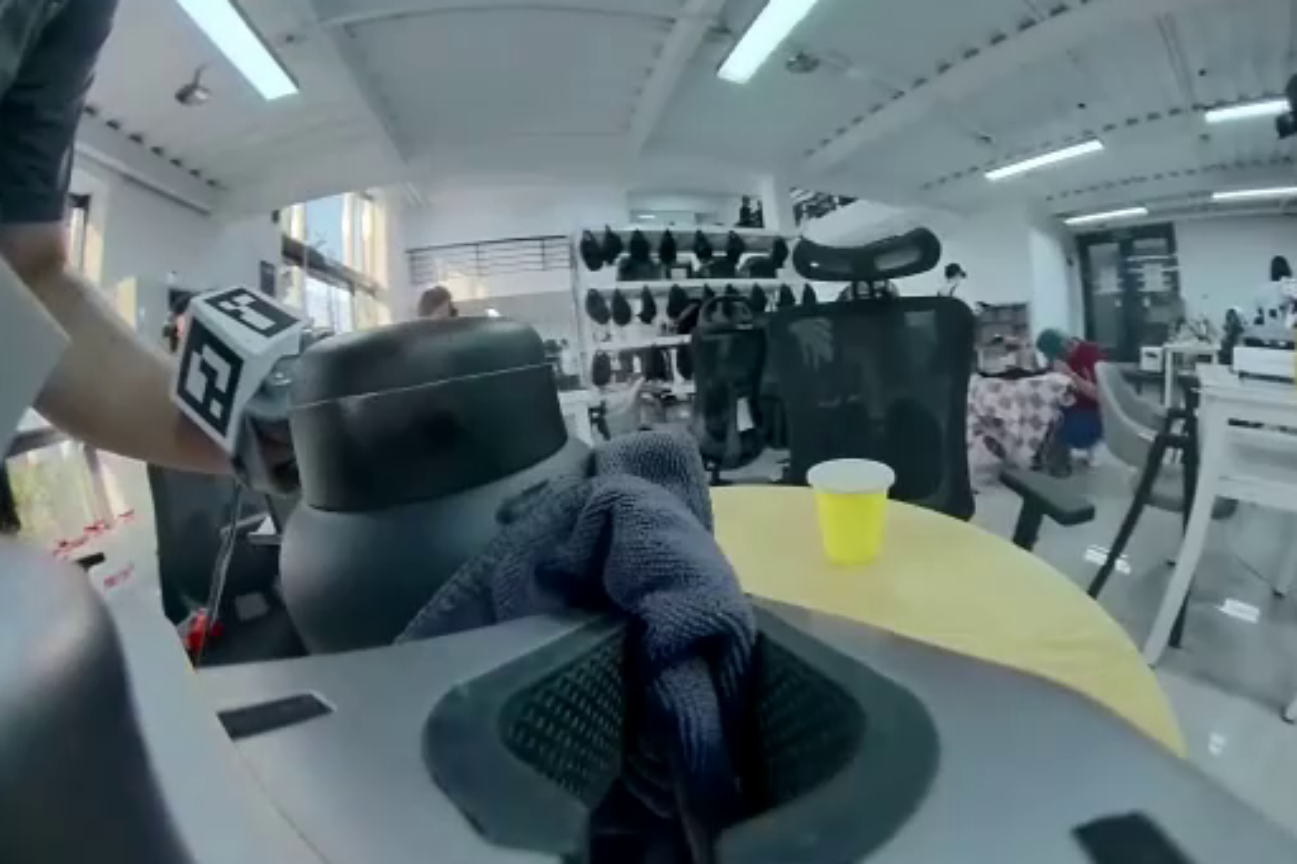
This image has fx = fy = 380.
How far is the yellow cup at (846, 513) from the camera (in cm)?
31.9
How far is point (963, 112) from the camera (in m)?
2.466
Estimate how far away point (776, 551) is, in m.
0.345
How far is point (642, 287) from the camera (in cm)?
265.5
